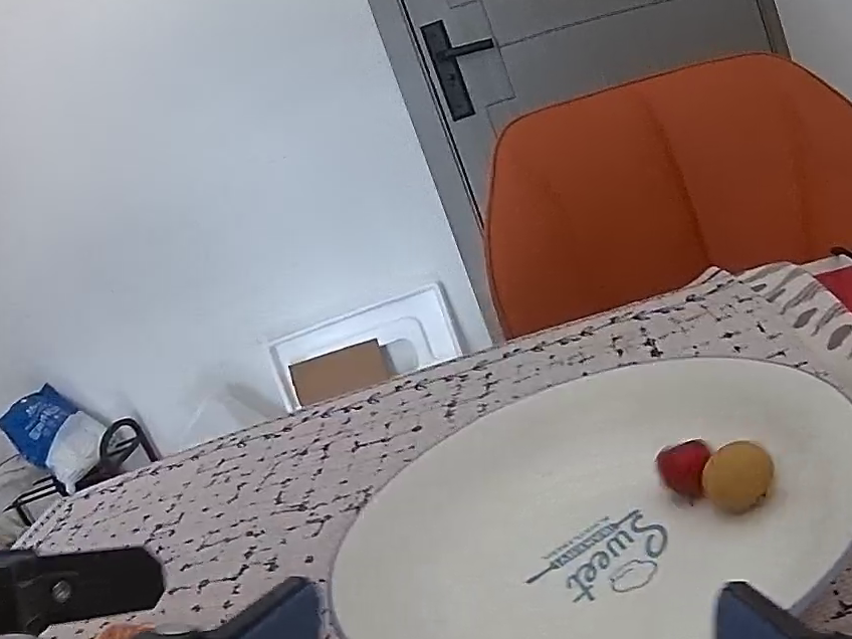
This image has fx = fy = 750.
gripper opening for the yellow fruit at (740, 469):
0.03 metres
